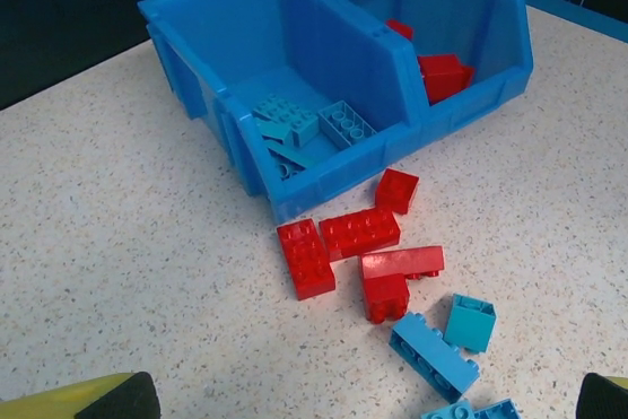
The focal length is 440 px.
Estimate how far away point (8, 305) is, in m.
0.35
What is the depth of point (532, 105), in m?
0.50
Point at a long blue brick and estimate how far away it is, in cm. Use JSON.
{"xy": [441, 364], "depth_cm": 29.1}
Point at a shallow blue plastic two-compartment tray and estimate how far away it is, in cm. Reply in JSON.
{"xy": [291, 33], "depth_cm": 48.6}
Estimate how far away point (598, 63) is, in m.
0.55
